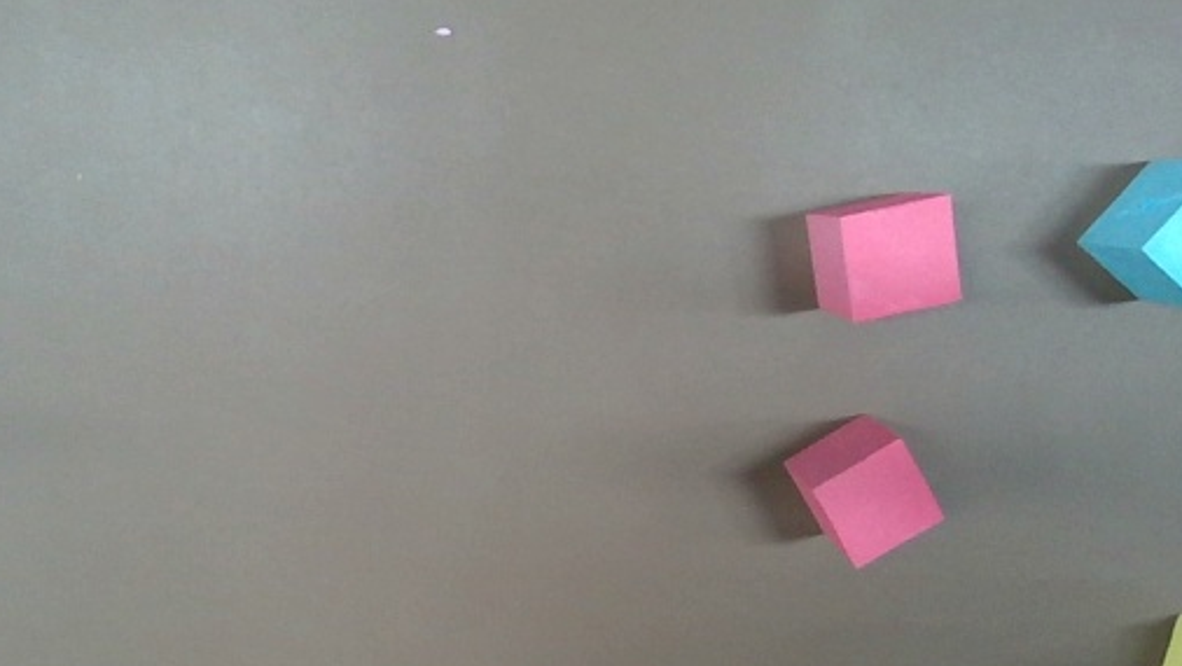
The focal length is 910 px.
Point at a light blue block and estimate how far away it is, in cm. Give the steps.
Location: (1164, 237)
Endpoints: (1159, 162), (1159, 300)
Apparent size = 300 − 162 = 138 px
Actual size ≈ 8.0 cm
Depth = focal length × actual size ÷ apparent size = 910 × 8.0 ÷ 138 = 52.8 cm
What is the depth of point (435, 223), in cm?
54.6
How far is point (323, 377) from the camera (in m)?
0.571
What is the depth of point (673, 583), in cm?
60.7
